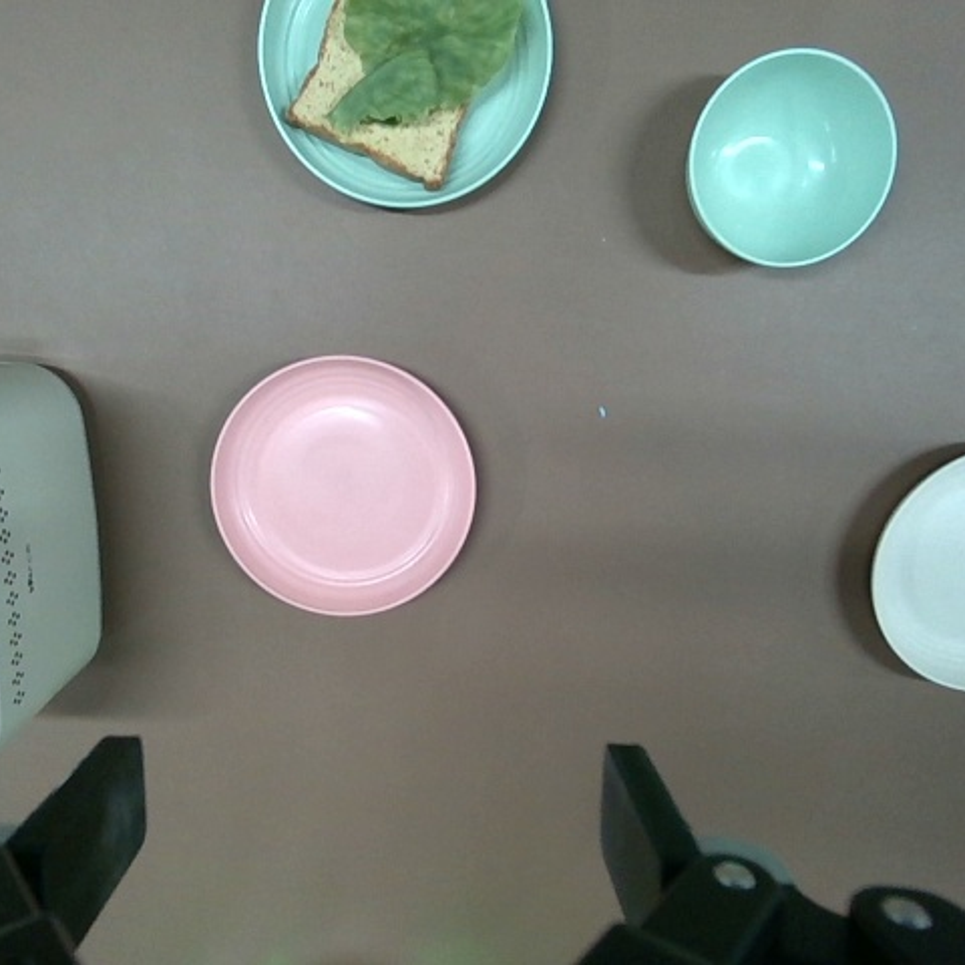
The pale pink plate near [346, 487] lies to the gripper's left.
Only counting the approach direction, the pale pink plate is forward of the fingertip plane by 17.4 in.
